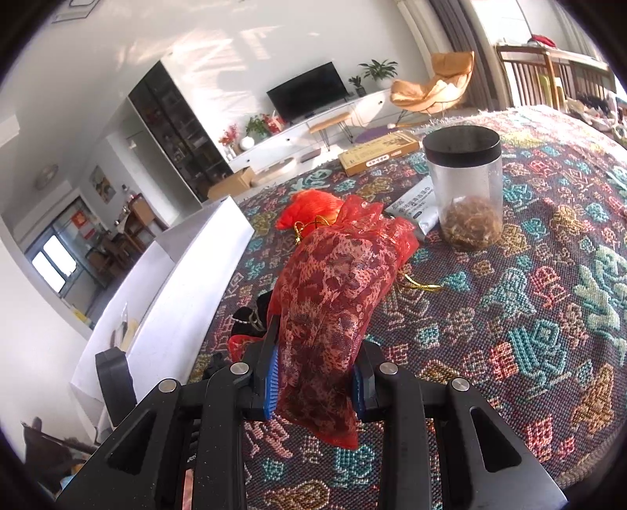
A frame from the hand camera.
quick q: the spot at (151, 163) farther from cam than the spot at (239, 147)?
yes
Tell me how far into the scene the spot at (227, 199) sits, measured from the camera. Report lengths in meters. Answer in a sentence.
That's 0.47 metres.
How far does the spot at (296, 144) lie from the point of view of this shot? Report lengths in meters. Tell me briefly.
2.74 metres, roughly.
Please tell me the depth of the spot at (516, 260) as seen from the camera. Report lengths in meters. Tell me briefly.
About 0.19 metres.
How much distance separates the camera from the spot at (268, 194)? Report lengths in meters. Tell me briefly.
0.67 metres.
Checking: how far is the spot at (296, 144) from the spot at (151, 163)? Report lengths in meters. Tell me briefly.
Roughly 3.02 metres.
